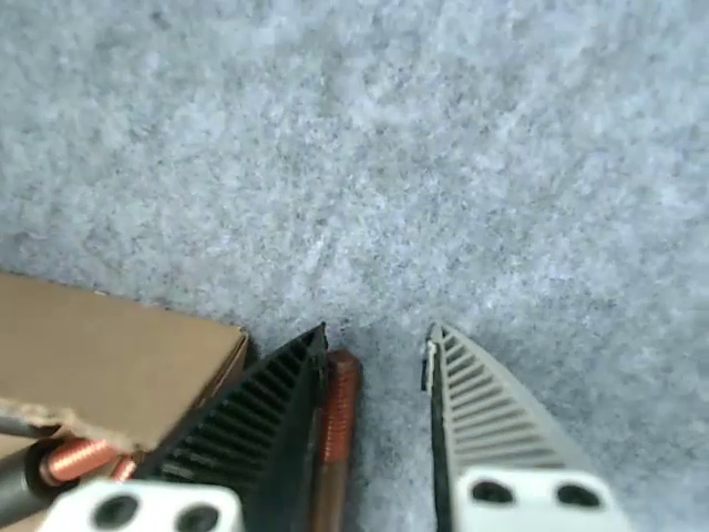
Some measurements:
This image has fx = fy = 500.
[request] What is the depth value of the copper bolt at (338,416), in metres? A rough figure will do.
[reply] About 0.13 m from the camera.
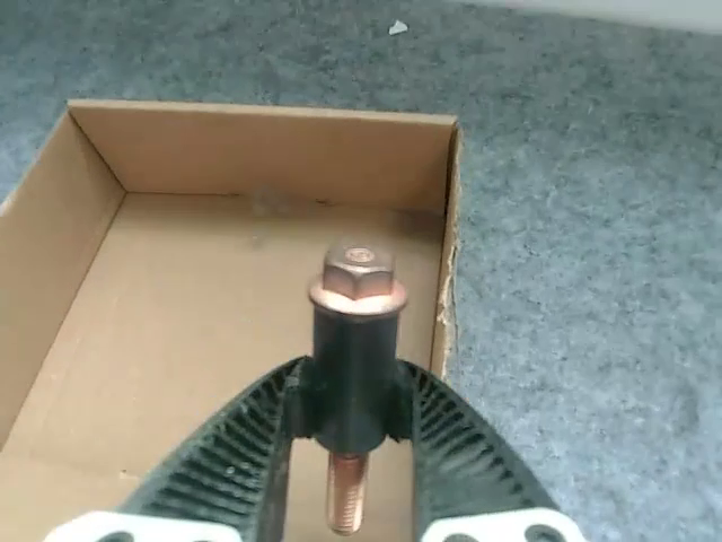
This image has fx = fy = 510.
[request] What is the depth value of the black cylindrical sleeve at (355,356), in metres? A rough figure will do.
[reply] About 0.10 m from the camera.
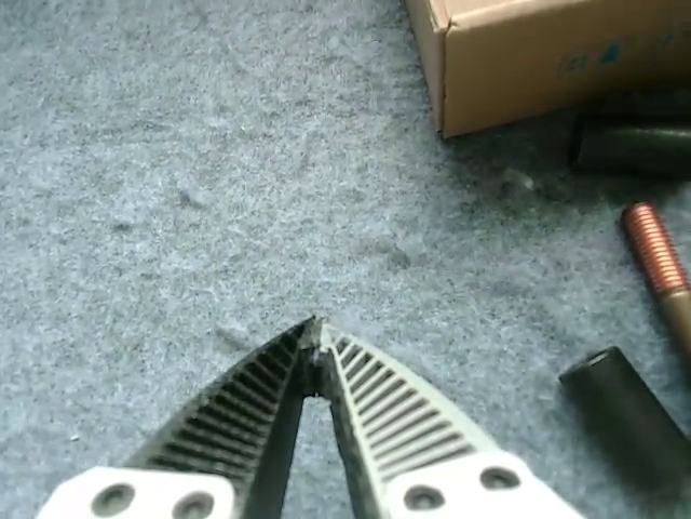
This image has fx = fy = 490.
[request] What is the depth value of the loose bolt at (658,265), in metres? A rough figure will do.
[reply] About 0.14 m from the camera.
